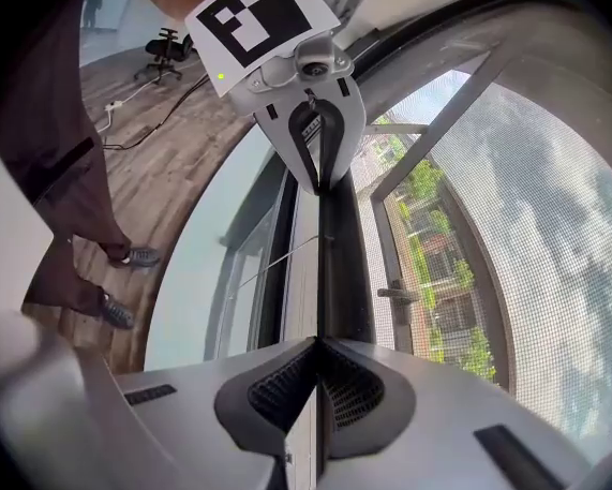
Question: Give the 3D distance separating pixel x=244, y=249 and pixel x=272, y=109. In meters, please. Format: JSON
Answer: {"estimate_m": 1.011}

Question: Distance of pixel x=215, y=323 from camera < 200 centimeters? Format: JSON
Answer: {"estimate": true}

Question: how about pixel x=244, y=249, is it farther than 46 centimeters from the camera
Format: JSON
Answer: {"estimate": true}

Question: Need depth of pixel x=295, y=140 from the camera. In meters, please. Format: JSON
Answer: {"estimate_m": 0.136}

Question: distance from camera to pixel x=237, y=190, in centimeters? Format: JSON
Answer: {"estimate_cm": 133.0}

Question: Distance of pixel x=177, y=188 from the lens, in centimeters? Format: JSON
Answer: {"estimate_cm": 108.5}

